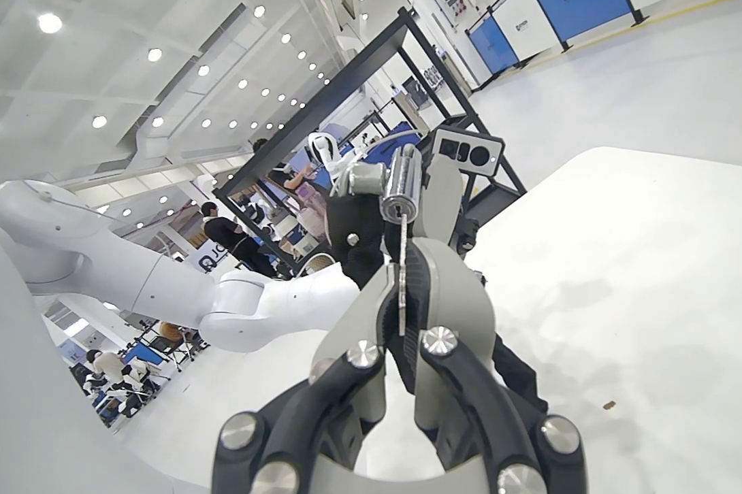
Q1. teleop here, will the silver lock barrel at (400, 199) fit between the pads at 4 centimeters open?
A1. Yes.

